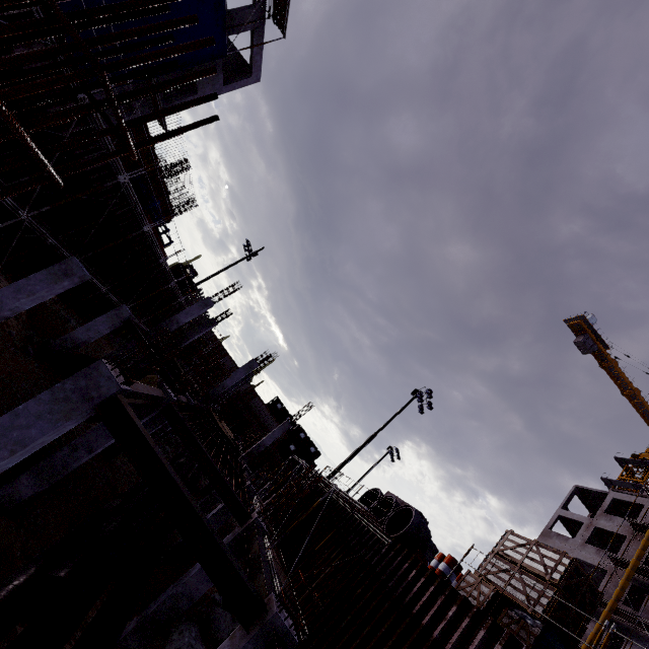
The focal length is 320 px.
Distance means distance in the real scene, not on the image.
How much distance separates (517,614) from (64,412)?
442 inches

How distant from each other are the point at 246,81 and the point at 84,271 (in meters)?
18.8

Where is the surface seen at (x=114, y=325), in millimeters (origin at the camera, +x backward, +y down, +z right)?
(-14820, 23, -9610)

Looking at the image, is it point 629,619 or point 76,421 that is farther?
point 629,619

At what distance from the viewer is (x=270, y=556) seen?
45.5ft

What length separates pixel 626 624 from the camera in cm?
2517

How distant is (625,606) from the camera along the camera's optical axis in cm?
2611

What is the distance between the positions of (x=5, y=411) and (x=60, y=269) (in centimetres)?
468

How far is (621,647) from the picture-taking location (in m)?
26.8

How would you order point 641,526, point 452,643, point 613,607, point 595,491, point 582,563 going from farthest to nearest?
point 595,491 > point 582,563 > point 641,526 > point 613,607 > point 452,643

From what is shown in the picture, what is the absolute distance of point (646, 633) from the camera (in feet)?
78.8

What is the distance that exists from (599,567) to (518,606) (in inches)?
1295

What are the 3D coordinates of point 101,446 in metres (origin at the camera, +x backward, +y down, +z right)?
(-9.30, 3.50, -6.38)

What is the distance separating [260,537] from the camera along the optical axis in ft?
29.8

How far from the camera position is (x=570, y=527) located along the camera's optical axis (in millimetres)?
37281

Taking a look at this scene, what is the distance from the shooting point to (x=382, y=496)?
17.0m

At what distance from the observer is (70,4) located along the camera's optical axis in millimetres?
11922

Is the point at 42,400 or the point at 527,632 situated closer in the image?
the point at 42,400

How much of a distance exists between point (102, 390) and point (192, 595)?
7.37 m

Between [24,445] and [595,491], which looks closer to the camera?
[24,445]

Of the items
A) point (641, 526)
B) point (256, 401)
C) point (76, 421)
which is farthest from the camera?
point (256, 401)

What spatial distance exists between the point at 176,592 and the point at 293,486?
4.04 meters

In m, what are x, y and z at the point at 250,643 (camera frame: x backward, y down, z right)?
(-5.01, 4.92, -1.13)
